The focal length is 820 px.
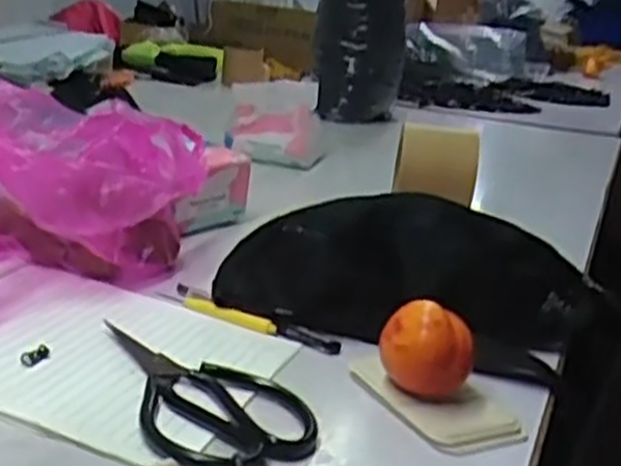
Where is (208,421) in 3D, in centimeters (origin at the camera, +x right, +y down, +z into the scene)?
(-6.0, 11.0, 47.1)

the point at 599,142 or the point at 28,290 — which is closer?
the point at 28,290

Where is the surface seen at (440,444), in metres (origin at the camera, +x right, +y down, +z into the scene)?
(0.075, 0.123, 0.483)

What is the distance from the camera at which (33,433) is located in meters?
0.438

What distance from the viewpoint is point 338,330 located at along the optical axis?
601 millimetres

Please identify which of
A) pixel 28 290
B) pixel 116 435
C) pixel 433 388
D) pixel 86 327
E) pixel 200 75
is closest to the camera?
pixel 116 435

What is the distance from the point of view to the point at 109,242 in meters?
0.633

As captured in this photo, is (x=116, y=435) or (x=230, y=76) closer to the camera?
(x=116, y=435)

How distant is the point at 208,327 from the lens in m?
0.601

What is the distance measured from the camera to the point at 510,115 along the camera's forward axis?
168.1 centimetres

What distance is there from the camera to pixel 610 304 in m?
0.628

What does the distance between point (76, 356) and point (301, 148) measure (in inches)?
23.41

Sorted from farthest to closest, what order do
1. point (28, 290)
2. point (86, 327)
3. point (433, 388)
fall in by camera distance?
point (28, 290)
point (86, 327)
point (433, 388)

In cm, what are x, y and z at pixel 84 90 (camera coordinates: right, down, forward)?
(-37.3, -23.6, 131.8)

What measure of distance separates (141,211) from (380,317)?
196mm

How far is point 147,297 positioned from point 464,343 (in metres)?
0.243

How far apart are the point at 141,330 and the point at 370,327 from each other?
16.4 cm

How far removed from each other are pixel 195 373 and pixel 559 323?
0.922ft

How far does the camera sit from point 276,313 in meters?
0.601

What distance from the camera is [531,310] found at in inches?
24.58

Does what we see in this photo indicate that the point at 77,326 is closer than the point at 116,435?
No

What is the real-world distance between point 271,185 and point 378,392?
59.3cm

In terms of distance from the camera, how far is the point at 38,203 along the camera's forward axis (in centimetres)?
56.3
